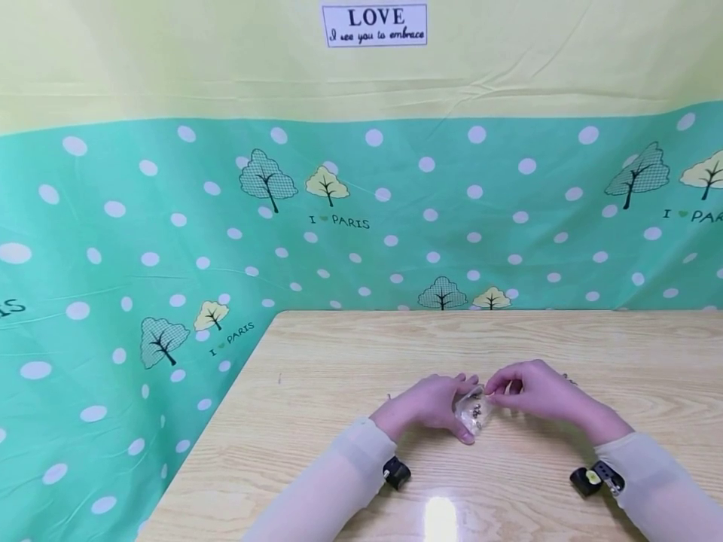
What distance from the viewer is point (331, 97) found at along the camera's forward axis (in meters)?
0.508

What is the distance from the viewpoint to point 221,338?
792 mm

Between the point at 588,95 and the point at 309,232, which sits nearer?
the point at 588,95

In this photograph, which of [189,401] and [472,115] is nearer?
[472,115]

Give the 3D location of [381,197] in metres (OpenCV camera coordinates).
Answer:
(0.035, -0.140, 0.603)

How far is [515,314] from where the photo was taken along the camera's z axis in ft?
2.315

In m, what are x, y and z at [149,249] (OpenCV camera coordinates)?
(-0.357, -0.040, 0.645)

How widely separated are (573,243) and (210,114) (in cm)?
66.3

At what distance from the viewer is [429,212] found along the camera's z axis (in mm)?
618

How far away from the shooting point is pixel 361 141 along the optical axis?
1.784 feet

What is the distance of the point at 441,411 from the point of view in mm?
481

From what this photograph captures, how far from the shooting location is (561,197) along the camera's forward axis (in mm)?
544

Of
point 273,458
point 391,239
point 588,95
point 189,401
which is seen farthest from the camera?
point 189,401

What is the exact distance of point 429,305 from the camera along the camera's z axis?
0.756 m

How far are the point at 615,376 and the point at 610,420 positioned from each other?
19.1 centimetres

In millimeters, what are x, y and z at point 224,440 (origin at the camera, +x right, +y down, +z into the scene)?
(-216, 301, 591)

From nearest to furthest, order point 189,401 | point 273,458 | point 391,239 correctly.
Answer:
point 273,458 < point 391,239 < point 189,401

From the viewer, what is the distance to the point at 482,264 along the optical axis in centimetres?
67.1

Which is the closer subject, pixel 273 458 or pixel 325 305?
pixel 273 458

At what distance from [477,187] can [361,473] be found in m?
0.484

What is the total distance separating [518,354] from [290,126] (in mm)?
582

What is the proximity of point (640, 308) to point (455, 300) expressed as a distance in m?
0.376

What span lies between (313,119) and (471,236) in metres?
0.344
